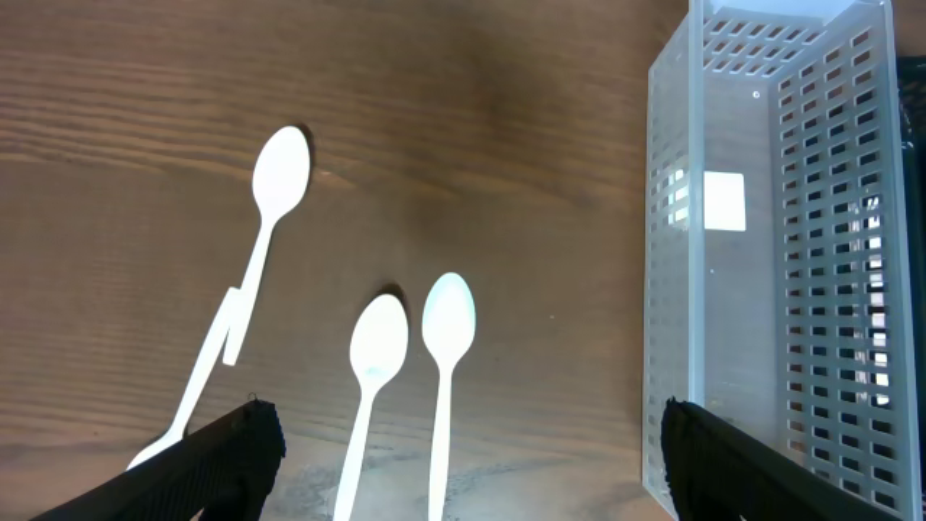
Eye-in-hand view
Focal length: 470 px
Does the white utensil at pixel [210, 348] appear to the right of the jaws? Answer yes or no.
No
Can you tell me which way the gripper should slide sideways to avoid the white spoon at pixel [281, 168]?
Right
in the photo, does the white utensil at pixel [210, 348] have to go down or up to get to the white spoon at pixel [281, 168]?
Up
